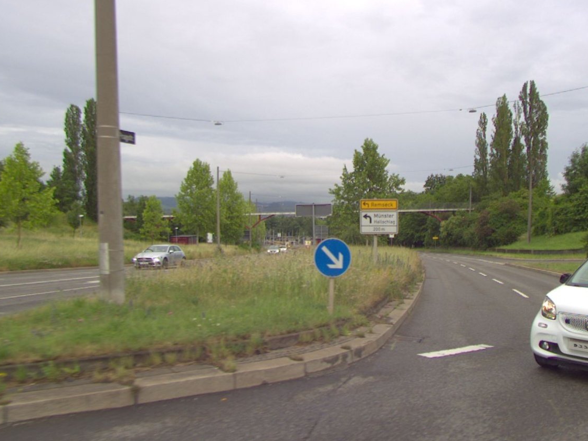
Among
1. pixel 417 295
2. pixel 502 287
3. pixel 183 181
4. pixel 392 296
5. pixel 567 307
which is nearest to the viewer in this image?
pixel 567 307

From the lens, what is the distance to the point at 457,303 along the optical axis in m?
13.0

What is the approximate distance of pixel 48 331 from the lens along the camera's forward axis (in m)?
6.02

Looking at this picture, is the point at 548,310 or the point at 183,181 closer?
the point at 548,310

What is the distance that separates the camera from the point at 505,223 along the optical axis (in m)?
71.1

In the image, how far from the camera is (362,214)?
17197 millimetres

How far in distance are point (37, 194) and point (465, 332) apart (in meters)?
33.5

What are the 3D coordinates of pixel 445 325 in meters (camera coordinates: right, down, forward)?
(2.75, 1.82, 9.26)

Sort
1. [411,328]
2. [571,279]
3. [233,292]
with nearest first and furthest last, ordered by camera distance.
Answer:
[571,279], [411,328], [233,292]

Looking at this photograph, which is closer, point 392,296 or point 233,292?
point 233,292

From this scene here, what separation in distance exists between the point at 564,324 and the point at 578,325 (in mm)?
181

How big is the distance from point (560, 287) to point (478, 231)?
231 ft

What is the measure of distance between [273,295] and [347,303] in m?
1.37

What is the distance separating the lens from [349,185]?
48228mm

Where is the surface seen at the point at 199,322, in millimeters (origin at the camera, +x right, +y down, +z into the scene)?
(-1226, 1268, 6732)

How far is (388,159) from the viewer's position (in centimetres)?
4828

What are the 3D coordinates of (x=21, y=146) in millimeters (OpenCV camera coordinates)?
(-17673, -4624, 34596)

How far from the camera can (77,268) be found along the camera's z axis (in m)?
31.7

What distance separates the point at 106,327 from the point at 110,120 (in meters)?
4.03

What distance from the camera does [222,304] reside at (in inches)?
346

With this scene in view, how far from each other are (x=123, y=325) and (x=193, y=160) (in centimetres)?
6430

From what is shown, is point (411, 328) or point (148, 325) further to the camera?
point (411, 328)

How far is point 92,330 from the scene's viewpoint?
5669mm
